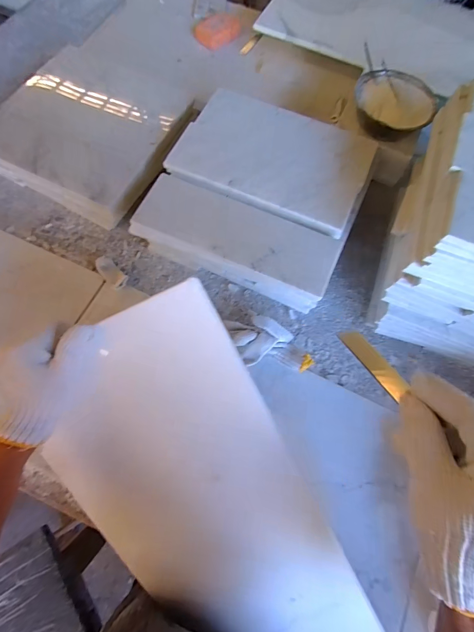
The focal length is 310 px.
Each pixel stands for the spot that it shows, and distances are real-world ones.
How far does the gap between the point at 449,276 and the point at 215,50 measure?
0.80 meters

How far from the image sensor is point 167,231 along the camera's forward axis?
471 mm

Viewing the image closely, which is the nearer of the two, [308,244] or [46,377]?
[46,377]

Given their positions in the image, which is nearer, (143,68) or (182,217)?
(182,217)

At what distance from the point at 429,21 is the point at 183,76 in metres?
0.53

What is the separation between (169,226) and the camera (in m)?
0.47

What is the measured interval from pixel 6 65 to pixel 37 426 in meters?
0.95

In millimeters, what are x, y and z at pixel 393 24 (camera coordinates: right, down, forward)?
(337, -629, 679)

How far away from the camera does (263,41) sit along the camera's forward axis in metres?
0.78

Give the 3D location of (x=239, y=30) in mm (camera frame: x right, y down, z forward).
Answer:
(6, -716, 790)

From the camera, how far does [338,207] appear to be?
19.79 inches

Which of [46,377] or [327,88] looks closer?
[46,377]

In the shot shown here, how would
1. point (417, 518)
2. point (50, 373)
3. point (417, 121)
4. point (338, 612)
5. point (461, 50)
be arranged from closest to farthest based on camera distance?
point (417, 518) < point (50, 373) < point (338, 612) < point (417, 121) < point (461, 50)

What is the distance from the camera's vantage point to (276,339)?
0.50m

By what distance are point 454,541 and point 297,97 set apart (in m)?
0.85

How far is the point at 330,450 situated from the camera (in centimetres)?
47.6

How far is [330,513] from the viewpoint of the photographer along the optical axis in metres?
0.46

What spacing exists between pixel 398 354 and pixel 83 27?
1089mm

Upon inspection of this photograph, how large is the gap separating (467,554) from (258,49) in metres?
0.99

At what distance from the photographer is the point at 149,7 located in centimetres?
82.5

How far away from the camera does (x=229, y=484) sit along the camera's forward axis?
0.34 metres

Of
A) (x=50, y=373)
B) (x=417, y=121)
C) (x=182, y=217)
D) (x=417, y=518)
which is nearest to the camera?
(x=417, y=518)

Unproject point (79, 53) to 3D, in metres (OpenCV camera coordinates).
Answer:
(-0.335, -0.560, 0.671)
